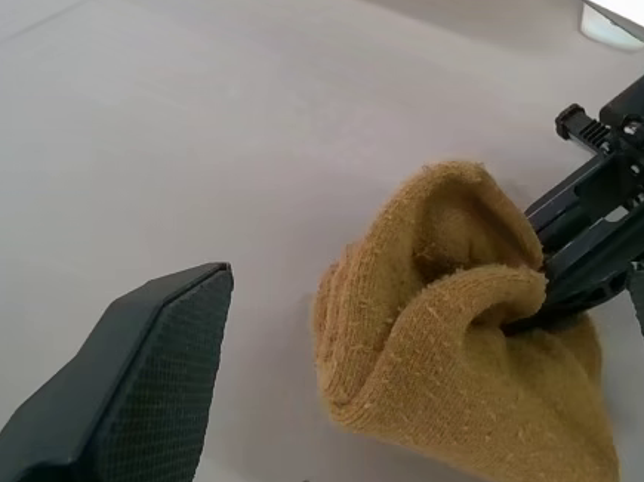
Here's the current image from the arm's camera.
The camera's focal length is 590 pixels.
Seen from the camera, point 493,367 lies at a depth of 14 centimeters.
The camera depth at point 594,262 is 17 centimeters.
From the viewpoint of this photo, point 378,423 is 13 centimeters away.
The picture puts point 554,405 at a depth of 15 centimeters.
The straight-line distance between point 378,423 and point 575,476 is 5 centimeters.
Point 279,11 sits 33 centimeters from the camera.
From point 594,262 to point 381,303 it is 8 centimeters.
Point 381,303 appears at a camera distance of 14 centimeters.
